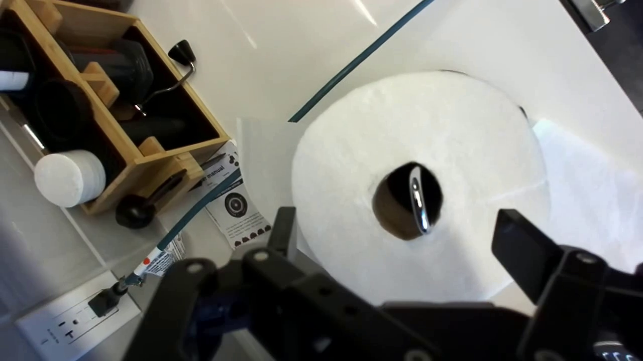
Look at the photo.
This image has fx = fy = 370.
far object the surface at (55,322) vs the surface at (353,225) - the surface at (55,322)
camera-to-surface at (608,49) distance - 114.0 centimetres
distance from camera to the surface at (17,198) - 45.1 centimetres
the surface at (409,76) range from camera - 19.4 centimetres
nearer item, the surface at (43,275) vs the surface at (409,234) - the surface at (409,234)
